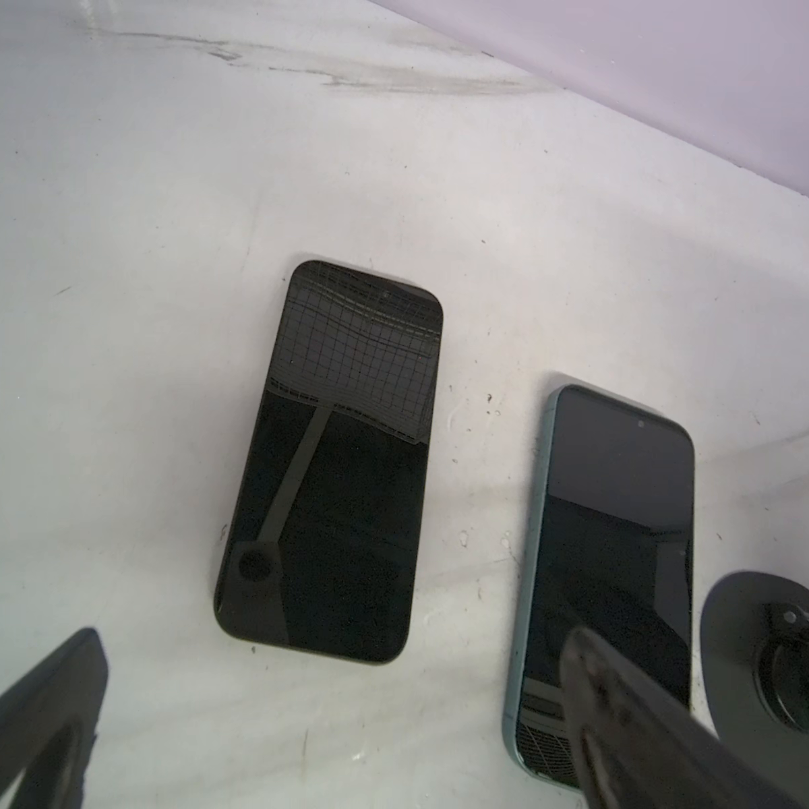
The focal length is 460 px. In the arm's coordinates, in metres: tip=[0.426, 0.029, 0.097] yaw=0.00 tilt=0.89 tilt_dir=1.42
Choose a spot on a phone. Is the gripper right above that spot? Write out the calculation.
Phone: pixel (325, 529)
Spot straight below the gripper: (295, 640)
Error right in the picture ≈ 0.010 m
Error up in the picture ≈ 0.036 m
Picture right, in the arm's axes = (cos(yaw), sin(yaw)) = (cos(0.00), sin(0.00)) = (1.000, 0.000)
Picture up, in the arm's axes = (-sin(yaw), cos(yaw)) = (0.000, 1.000)
Move = error right × picture right + error up × picture up = 0.010 × (1.000, 0.000) + 0.036 × (0.000, 1.000) = (0.010, 0.036) m
Goal = tip + move = (0.426, 0.029) + (0.010, 0.036) = (0.436, 0.065) m
Distance to move = √(0.010² + 0.036²) = 0.037 m
Lined up (within 0.02 m)? 0.037 ≥ 0.02, so no
